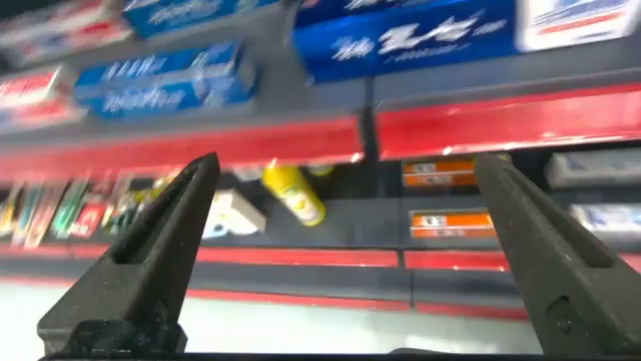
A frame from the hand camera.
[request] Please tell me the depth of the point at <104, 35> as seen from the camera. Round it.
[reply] 16in.
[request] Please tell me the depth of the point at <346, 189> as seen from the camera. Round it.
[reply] 28in.
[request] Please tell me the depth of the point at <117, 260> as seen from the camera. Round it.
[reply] 3in.
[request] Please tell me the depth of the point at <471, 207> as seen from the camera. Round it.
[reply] 25in.
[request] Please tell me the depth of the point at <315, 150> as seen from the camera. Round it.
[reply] 12in.
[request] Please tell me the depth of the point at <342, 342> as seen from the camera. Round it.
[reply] 40in.
